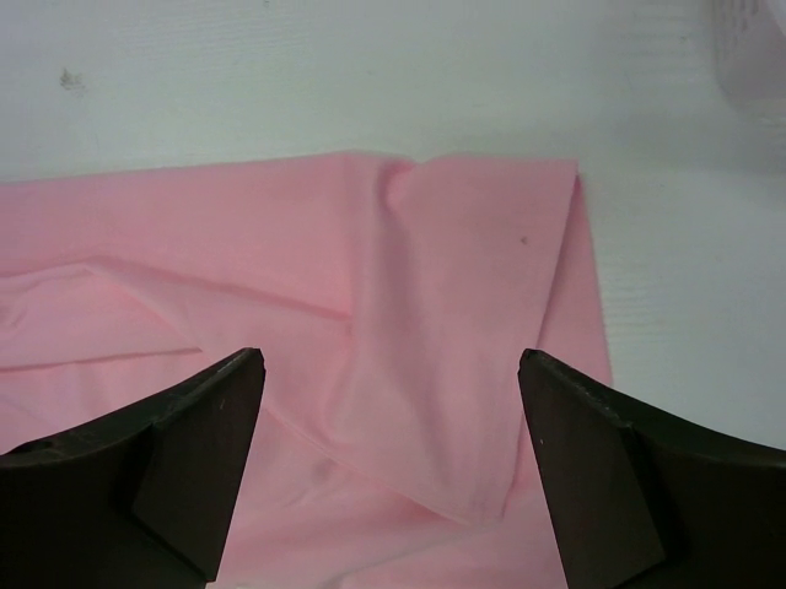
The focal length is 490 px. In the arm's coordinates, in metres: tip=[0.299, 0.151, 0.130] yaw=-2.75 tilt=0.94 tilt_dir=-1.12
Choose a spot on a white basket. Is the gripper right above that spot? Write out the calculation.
White basket: pixel (749, 25)
Spot straight below the gripper: (413, 348)
Offset right in the picture ≈ 0.161 m
Offset up in the picture ≈ 0.150 m
Picture right, in the arm's axes = (cos(yaw), sin(yaw)) = (cos(-2.75), sin(-2.75)) = (-0.924, -0.382)
Picture up, in the arm's axes = (-sin(yaw), cos(yaw)) = (0.382, -0.924)
Move = offset right × picture right + offset up × picture up = 0.161 × (-0.924, -0.382) + 0.150 × (0.382, -0.924) = (-0.091, -0.200) m
Goal = tip + move = (0.299, 0.151) + (-0.091, -0.200) = (0.208, -0.049) m
Length of the move = √((-0.091)² + (-0.200)²) = 0.220 m
Lined up (within 0.02 m)? 0.220 ≥ 0.02, so no
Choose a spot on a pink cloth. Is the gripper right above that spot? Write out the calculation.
Pink cloth: pixel (391, 285)
Spot straight below the gripper: (413, 348)
Offset right in the picture ≈ -0.012 m
Offset up in the picture ≈ 0.036 m
Picture right, in the arm's axes = (cos(yaw), sin(yaw)) = (cos(-2.75), sin(-2.75)) = (-0.924, -0.382)
Picture up, in the arm's axes = (-sin(yaw), cos(yaw)) = (0.382, -0.924)
Move = offset right × picture right + offset up × picture up = -0.012 × (-0.924, -0.382) + 0.036 × (0.382, -0.924) = (0.025, -0.029) m
Goal = tip + move = (0.299, 0.151) + (0.025, -0.029) = (0.324, 0.122) m
Length of the move = √(0.025² + (-0.029)²) = 0.038 m
Lined up (within 0.02 m)? 0.038 ≥ 0.02, so no
